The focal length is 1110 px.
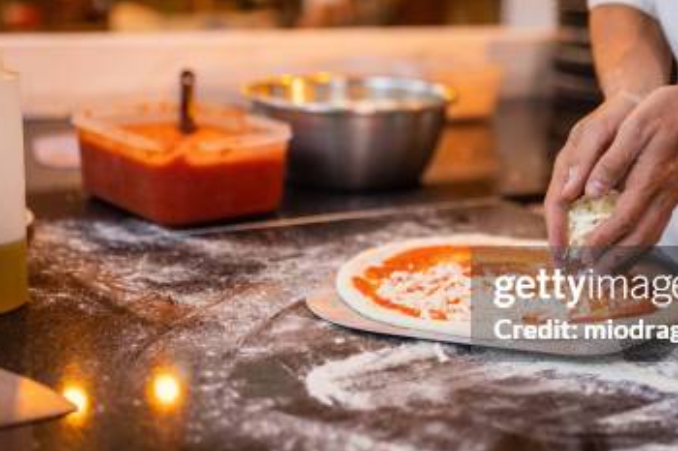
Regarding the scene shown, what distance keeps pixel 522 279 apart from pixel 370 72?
4.61 feet

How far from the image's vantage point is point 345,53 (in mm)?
2797

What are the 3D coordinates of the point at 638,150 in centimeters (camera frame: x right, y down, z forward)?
(35, -9, 127)

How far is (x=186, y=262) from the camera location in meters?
1.60

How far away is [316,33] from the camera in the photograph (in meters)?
2.90

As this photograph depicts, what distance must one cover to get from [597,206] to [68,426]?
2.27 ft

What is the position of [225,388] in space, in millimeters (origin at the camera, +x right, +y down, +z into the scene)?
(-115, 165, 1145)

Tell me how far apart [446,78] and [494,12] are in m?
6.03

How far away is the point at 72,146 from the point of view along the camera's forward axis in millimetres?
2315

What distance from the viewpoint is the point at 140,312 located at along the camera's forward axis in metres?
1.38

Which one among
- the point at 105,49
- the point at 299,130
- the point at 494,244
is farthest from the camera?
the point at 105,49

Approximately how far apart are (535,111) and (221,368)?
206 cm

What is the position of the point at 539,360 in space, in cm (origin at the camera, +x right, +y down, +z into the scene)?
(22, 15, 124)

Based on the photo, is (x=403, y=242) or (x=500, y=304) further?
(x=403, y=242)

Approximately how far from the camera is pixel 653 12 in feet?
5.90

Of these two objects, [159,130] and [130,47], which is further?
[130,47]

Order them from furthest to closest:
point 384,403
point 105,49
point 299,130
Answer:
1. point 105,49
2. point 299,130
3. point 384,403

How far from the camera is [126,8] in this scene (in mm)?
9497

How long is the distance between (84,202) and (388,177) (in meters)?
0.56

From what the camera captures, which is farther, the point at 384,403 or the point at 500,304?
the point at 500,304

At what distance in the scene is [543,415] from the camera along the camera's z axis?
3.61 ft

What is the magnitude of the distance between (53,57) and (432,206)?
1.05 m

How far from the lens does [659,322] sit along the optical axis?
1318 millimetres
